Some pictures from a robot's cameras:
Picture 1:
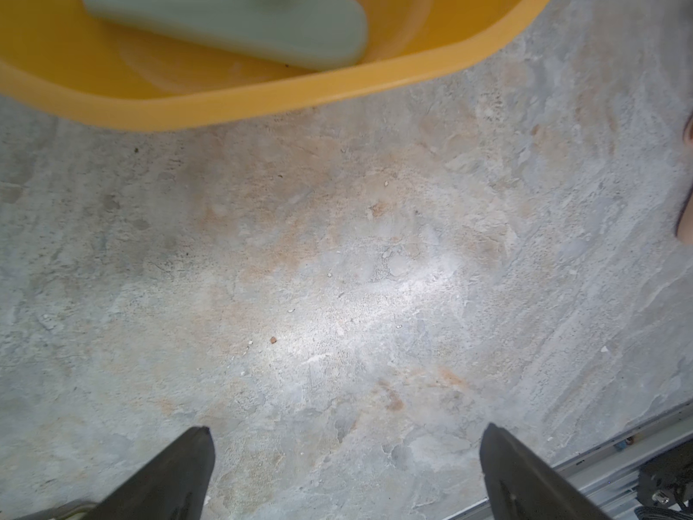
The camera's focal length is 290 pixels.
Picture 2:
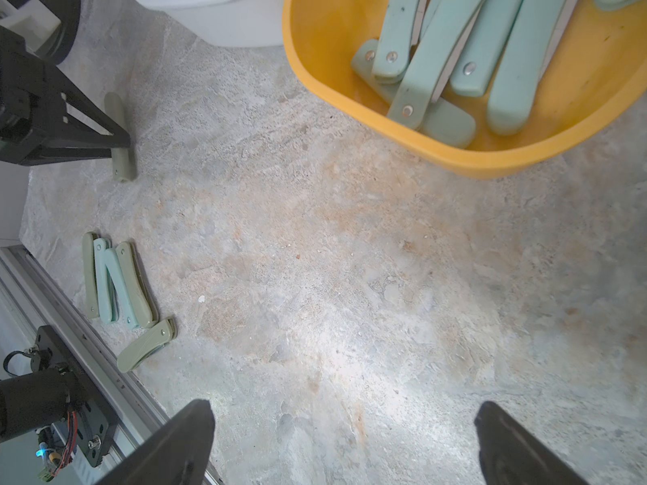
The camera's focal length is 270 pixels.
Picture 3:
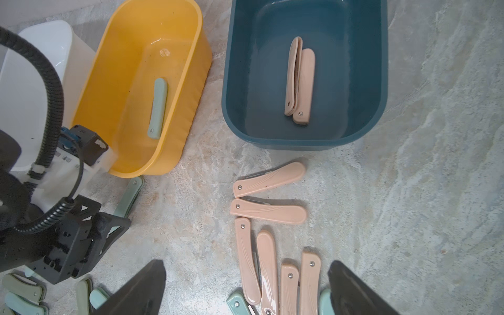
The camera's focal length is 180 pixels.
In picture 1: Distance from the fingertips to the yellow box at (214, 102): ten centimetres.
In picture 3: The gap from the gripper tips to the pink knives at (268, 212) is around fourteen centimetres.
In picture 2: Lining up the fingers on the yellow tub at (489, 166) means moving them six centimetres to the right and seven centimetres up.
